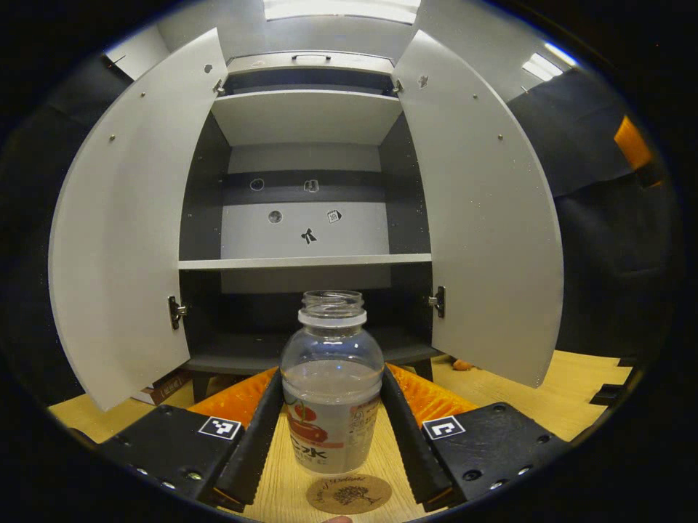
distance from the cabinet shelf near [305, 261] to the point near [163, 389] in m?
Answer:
0.443 m
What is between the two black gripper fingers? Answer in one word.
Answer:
Bottle
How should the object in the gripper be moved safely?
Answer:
Keep it upright and grip it gently, because it has no cap on and could spill.
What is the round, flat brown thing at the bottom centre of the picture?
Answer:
A coaster with a printed design
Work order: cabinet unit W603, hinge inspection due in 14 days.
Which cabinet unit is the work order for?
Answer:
The work order is for cabinet unit W603.
